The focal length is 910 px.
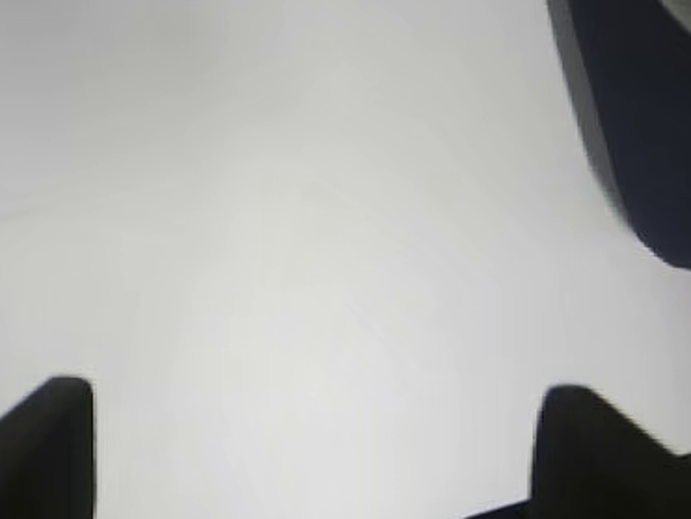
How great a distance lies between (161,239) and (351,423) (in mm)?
101

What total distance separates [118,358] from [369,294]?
0.316 ft

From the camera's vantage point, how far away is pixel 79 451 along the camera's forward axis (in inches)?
4.25

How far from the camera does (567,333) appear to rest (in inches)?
14.37

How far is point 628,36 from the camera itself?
12.45 inches

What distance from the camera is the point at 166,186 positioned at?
1.080ft

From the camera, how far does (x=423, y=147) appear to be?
0.345 meters

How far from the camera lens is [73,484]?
0.107 metres

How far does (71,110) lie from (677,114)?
205 mm

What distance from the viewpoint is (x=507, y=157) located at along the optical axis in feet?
1.151

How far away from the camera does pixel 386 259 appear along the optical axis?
1.142 feet

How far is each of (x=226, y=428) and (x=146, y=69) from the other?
13.6cm

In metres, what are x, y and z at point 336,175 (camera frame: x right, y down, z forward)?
(-0.003, -0.031, 0.340)

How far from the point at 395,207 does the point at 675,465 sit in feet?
0.821

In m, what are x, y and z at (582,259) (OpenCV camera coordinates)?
(0.092, 0.000, 0.361)

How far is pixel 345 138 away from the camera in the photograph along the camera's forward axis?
0.339 metres

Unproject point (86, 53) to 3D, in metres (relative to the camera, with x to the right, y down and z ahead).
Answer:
(-0.091, -0.073, 0.318)

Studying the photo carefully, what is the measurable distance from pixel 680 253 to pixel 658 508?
0.267 meters
